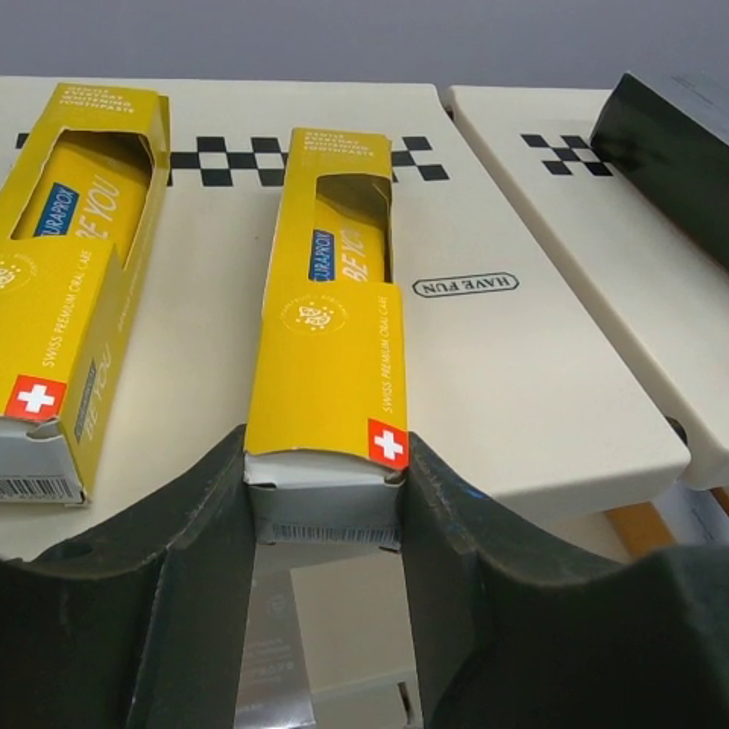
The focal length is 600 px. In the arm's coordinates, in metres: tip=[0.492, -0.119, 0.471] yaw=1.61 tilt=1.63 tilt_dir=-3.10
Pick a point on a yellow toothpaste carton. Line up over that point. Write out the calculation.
Yellow toothpaste carton: at (327, 304)
Spot straight below the gripper: (327, 441)
Gap right in the image: about -0.003 m
Gap up in the image: about 0.025 m
Image right, in the arm's axes = (cos(yaw), sin(yaw)) = (cos(1.61), sin(1.61)) = (-0.039, 0.999)
Image up, in the arm's axes = (-sin(yaw), cos(yaw)) = (-0.999, -0.039)
Move = gap right * image right + gap up * image up = -0.003 * (-0.039, 0.999) + 0.025 * (-0.999, -0.039) = (-0.025, -0.004) m
Target = tip + move = (0.492, -0.119) + (-0.025, -0.004) = (0.467, -0.123) m
Distance to move = sqrt((-0.025)^2 + (-0.004)^2) = 0.025 m
Lined up already (within 0.02 m)? 0.025 >= 0.02, so no
